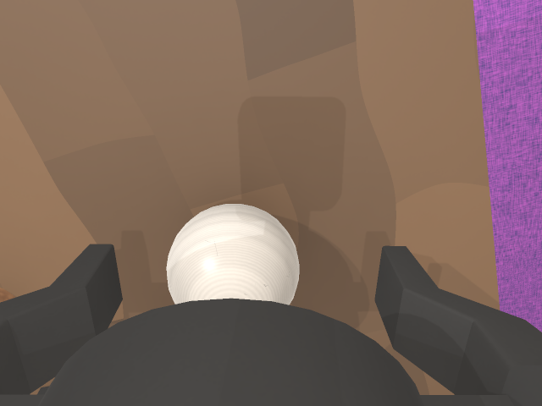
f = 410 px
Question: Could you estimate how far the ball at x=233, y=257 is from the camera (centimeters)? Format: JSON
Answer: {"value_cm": 11.4}

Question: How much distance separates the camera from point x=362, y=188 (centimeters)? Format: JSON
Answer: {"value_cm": 14.7}

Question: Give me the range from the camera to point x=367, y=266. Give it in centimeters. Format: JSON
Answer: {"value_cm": 16.2}

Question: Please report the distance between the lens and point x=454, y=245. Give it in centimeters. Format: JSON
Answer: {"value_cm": 15.9}

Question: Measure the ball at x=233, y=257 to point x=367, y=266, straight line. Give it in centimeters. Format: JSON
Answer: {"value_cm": 6.9}

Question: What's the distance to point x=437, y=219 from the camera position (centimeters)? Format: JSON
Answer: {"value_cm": 15.4}

